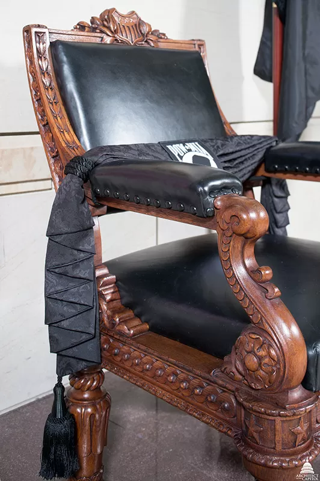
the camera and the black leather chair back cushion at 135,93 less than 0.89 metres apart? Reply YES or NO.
NO

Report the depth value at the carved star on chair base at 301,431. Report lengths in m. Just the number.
1.64

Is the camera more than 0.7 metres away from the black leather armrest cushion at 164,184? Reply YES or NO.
YES

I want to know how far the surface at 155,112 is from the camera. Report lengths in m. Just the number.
2.22

